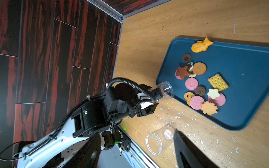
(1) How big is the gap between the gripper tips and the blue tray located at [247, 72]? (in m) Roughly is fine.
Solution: Something like 0.35 m.
